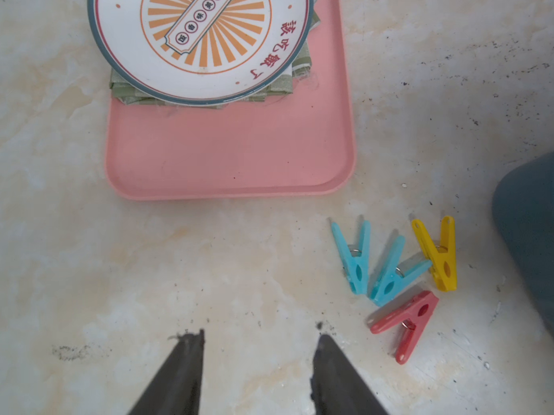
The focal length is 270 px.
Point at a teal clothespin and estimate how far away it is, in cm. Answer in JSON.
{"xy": [354, 261], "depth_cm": 21.0}
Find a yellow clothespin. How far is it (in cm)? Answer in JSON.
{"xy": [442, 254], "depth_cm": 20.9}
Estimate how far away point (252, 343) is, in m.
0.210
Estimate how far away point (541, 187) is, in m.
0.175
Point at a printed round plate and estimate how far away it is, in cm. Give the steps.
Location: (202, 4)
Edge pixels: (89, 20), (310, 20)
Apparent span = 310 - 89 = 221 px
Actual span ≈ 19.0 cm
Depth = focal length × actual span / apparent span = 270 × 19.0 / 221 = 23.2 cm
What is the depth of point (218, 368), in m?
0.207
